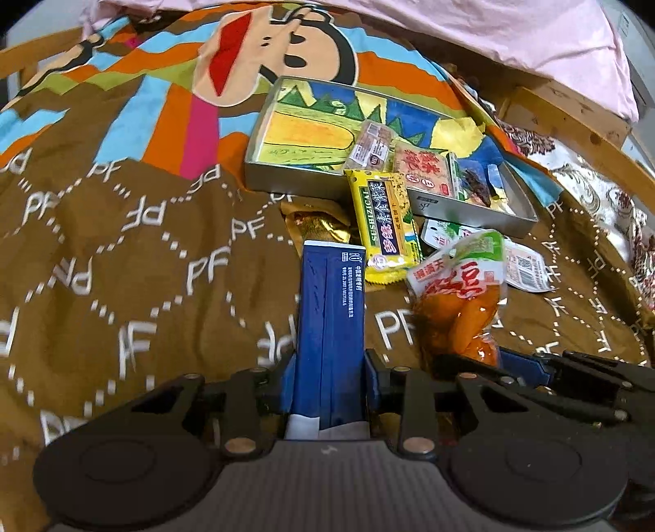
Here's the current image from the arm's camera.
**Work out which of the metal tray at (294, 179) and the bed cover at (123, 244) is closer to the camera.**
the bed cover

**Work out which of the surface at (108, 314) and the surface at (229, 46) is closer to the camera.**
the surface at (108, 314)

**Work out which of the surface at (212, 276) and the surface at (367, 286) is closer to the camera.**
the surface at (212, 276)

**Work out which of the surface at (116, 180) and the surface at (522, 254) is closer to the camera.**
the surface at (116, 180)

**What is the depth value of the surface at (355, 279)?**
approximately 7.2 inches

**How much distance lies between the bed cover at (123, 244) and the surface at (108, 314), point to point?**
approximately 2.1 inches

